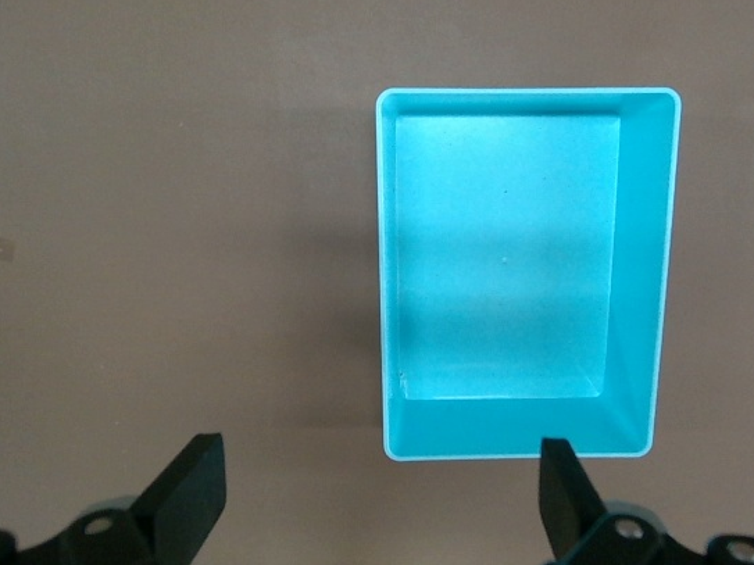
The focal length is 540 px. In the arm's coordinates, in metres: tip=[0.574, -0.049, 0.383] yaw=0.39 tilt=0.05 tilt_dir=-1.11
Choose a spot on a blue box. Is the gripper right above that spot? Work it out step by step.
Blue box: pixel (525, 199)
Where the gripper would land: (407, 253)
Offset right in the image ≈ 0.118 m
Offset up in the image ≈ 0.054 m
Image right, in the arm's axes = (cos(yaw), sin(yaw)) = (cos(0.39), sin(0.39)) = (0.925, 0.380)
Image up, in the arm's axes = (-sin(yaw), cos(yaw)) = (-0.380, 0.925)
Move = offset right × image right + offset up × image up = 0.118 × (0.925, 0.380) + 0.054 × (-0.380, 0.925) = (0.089, 0.095) m
Target = tip + move = (0.574, -0.049) + (0.089, 0.095) = (0.663, 0.046) m
Distance to move = √(0.089² + 0.095²) = 0.130 m
Lined up (within 0.02 m)? 0.130 ≥ 0.02, so no
